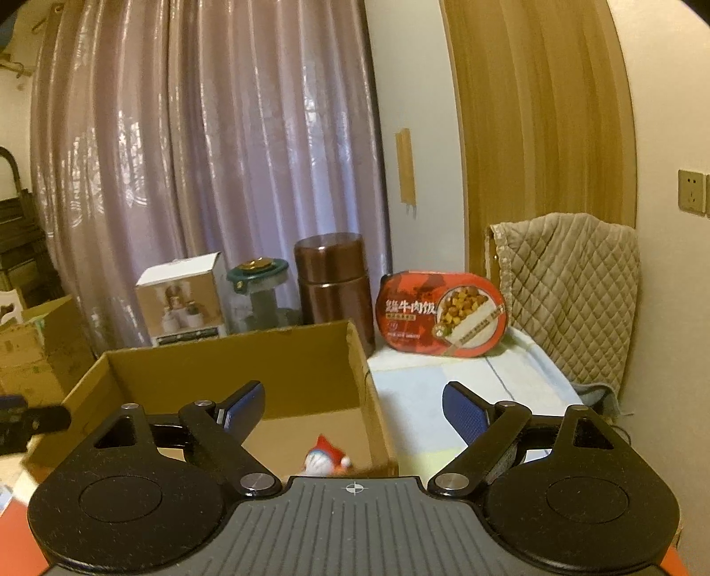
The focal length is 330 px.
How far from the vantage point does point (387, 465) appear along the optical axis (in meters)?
0.183

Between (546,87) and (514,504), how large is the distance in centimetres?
71.8

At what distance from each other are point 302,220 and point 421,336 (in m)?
0.964

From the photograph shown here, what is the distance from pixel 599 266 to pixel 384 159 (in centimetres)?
92.2

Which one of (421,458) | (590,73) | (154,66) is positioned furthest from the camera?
(154,66)

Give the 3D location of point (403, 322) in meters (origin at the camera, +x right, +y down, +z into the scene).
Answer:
(0.076, 0.026, 0.525)

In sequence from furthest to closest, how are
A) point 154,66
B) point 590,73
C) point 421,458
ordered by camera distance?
point 154,66, point 590,73, point 421,458

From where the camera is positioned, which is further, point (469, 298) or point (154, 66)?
point (154, 66)

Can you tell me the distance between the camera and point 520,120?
493 mm

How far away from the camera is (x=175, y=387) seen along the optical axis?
0.370 metres

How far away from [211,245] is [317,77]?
836 millimetres

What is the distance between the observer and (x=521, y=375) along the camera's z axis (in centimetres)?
43.2

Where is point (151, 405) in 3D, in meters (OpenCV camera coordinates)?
(-0.277, 0.134, 0.375)

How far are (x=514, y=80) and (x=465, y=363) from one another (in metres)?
0.529

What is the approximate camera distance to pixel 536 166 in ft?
1.726

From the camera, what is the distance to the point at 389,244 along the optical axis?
137.8 centimetres

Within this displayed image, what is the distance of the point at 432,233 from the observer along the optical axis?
78.2 cm

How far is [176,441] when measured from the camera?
8.0 cm

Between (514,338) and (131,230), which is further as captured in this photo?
(131,230)

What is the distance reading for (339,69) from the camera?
3.685 ft

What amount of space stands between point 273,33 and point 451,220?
3.841ft

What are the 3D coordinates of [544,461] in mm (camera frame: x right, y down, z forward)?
(41, 33, 58)
